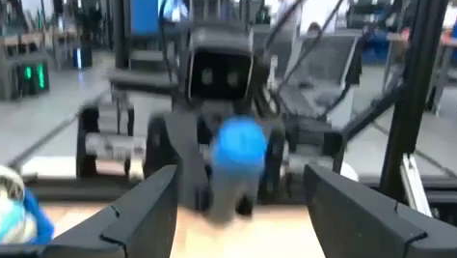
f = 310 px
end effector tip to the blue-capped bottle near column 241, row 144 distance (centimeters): 1.3
